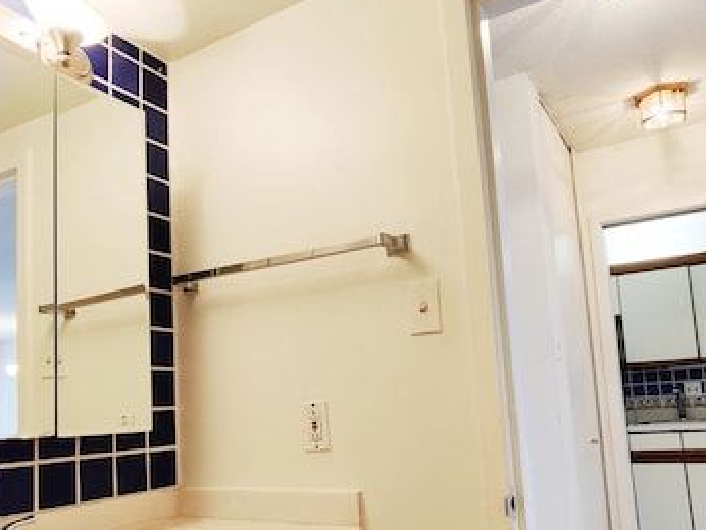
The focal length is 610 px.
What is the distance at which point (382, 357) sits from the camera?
1425 millimetres

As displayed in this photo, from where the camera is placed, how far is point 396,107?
153cm

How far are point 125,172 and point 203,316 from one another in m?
0.45

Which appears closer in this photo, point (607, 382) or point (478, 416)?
point (478, 416)

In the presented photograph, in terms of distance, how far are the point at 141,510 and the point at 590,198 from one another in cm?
255

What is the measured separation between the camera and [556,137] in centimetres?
287

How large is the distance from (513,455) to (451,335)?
285 millimetres

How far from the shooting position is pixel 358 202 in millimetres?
1538

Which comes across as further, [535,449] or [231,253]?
[535,449]

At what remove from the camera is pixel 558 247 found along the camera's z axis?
2528mm

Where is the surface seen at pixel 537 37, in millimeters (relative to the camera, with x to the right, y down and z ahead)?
(610, -745, 2205)

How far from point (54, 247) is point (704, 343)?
14.2 ft

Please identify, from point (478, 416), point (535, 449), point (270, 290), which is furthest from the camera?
point (535, 449)

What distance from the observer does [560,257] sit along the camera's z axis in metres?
2.52

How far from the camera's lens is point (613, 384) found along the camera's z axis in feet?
9.51

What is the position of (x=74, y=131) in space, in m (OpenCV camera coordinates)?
(-0.72, -0.34, 1.60)

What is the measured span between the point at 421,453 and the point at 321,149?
0.79 m

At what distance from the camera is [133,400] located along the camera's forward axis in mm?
1561

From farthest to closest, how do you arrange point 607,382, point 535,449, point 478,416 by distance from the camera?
point 607,382
point 535,449
point 478,416

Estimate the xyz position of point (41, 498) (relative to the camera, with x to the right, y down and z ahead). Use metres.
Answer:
(-0.70, 0.53, 1.30)

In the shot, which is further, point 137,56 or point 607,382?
point 607,382

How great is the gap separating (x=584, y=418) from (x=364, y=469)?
4.96 ft

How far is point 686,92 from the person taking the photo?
105 inches
